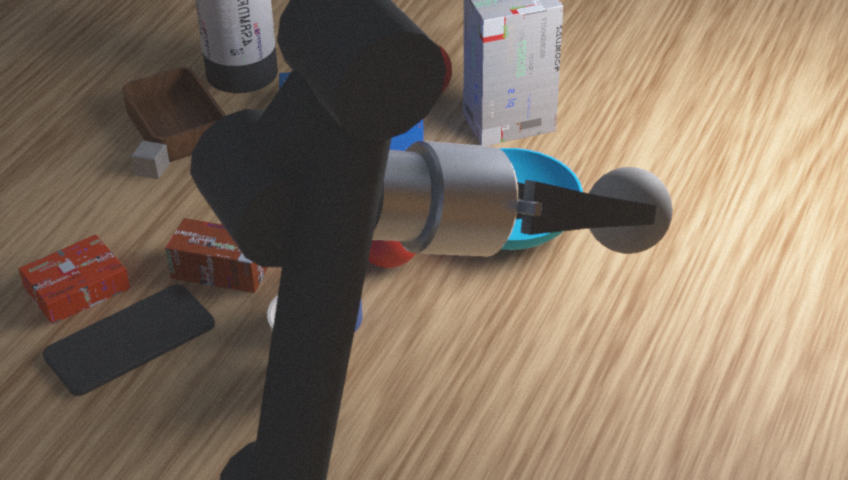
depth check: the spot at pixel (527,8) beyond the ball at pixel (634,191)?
yes
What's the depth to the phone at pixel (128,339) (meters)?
1.35
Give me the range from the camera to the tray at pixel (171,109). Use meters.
1.64
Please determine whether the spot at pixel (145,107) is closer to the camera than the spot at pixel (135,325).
no
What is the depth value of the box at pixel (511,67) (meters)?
1.52
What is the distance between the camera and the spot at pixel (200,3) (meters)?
1.61
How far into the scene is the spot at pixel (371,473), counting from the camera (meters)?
1.23
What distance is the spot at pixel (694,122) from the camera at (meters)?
1.61
